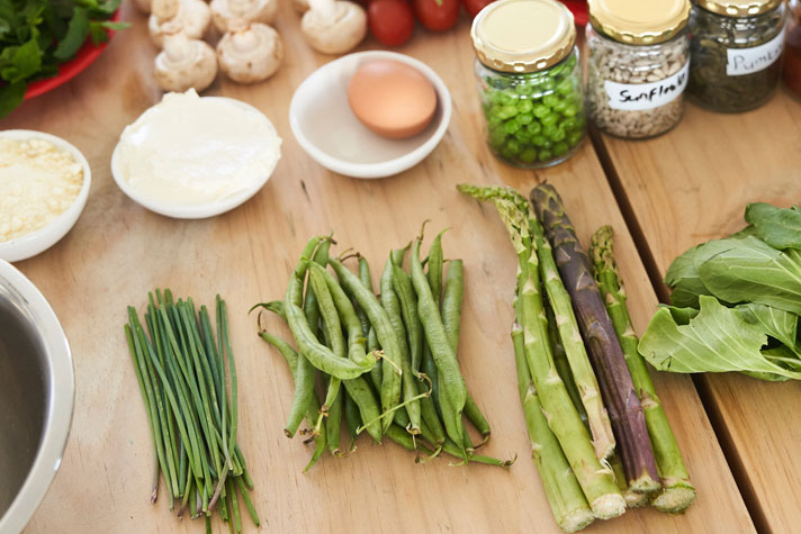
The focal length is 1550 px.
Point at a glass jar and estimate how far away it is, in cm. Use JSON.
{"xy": [529, 80], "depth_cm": 94.9}
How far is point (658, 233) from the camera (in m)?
0.983
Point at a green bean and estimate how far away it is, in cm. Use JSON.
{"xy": [441, 354], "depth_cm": 88.8}
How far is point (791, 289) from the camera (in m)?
0.863
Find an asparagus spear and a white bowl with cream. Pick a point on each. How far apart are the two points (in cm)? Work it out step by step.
Asparagus spear: pixel (543, 358), depth ~ 87.8 cm
White bowl with cream: pixel (195, 155), depth ~ 99.9 cm
Difference across the image ~ 25.5 cm
Depth difference = 99.9 - 87.8 = 12.1 cm
Straight-line distance = sqrt(difference across the image**2 + depth difference**2) = sqrt(25.5**2 + 12.1**2) = 28.2 cm
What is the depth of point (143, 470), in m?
0.873
